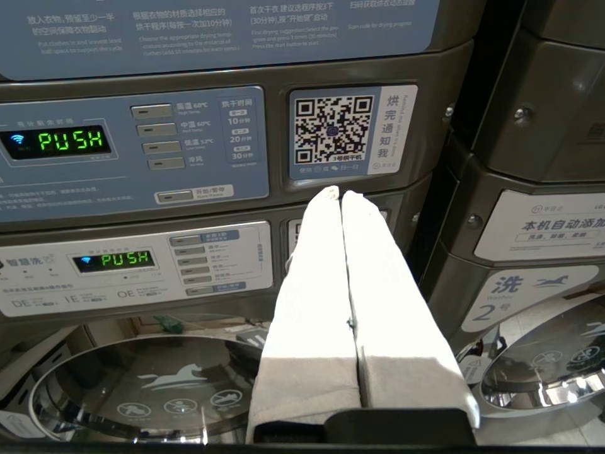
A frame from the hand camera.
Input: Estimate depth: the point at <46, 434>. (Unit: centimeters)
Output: Looking through the camera, the point at <46, 434> is about 66.3 centimeters away.
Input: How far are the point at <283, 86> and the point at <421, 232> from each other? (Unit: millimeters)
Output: The point at <421, 232> lies at a distance from the point at <283, 86> of about 333 millimeters.
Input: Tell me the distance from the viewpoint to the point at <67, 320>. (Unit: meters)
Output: Measured from the camera, the point at <67, 320> is 0.454 meters away.
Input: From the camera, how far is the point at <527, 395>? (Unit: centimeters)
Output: The point at <527, 395> sits 87.0 centimeters from the camera.
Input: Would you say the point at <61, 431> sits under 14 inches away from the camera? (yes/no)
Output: No
